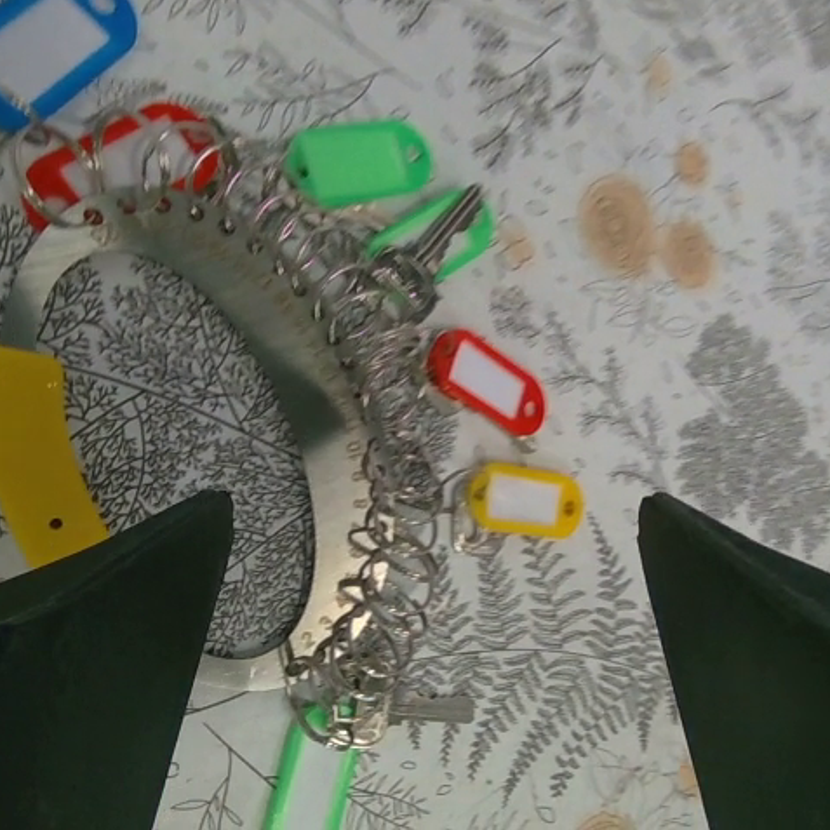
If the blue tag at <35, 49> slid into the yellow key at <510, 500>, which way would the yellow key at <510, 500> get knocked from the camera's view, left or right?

Right.

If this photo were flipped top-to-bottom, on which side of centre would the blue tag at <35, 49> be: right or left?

Left.

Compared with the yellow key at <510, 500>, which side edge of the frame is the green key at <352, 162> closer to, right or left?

Left.

